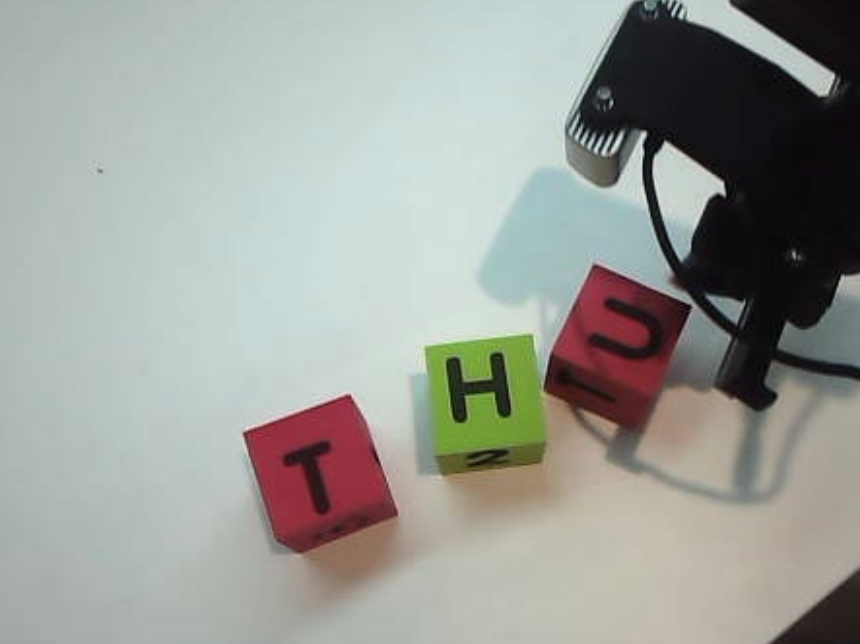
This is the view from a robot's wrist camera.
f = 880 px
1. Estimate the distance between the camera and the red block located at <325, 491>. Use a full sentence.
From the viewpoint of this photo, the red block located at <325, 491> is 38.2 centimeters away.
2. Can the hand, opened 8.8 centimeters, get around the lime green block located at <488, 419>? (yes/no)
yes
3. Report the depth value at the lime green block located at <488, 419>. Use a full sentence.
Along the camera's viewing axis, the lime green block located at <488, 419> is 39.3 centimeters out.
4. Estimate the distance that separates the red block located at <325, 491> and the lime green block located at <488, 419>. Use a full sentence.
Measured in 3D, the distance from the red block located at <325, 491> to the lime green block located at <488, 419> is 7.7 centimeters.
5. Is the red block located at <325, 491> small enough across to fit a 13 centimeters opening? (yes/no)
yes
